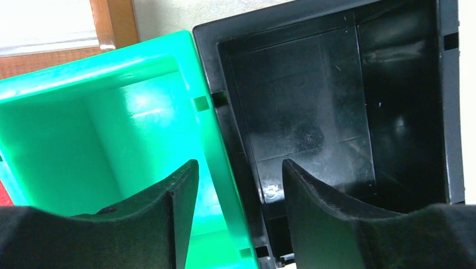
Sorting detections by x descending, would the black bin located at (331,71) come before or after an object sitting exactly at the image centre?
A) after
B) before
=> B
Does the part of the black bin located at (331,71) lie within pixel columns 0 to width / 2?
A) yes
B) no
=> B
Which side of the frame, right or left, holds the green bin located at (108,117)?
A) right
B) left
=> B
